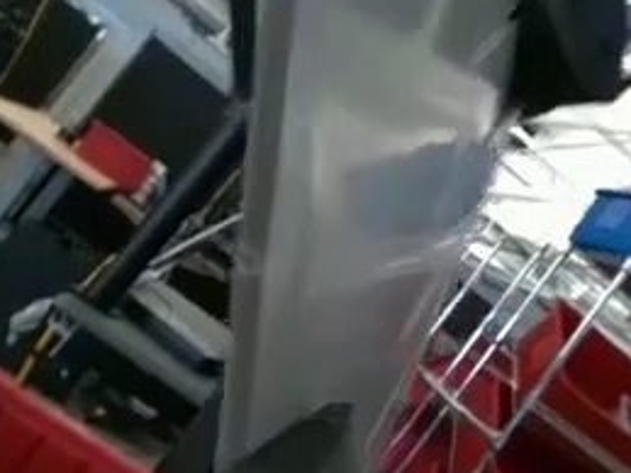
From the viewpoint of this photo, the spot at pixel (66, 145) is 415cm away.
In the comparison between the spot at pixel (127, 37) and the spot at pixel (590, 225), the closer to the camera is the spot at pixel (590, 225).
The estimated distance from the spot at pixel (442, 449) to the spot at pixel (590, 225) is 85cm.
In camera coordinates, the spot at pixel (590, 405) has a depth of 212cm.
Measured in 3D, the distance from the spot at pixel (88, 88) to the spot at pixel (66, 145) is 96cm.
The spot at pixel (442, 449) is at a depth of 245cm.
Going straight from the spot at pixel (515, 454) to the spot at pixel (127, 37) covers 380cm.
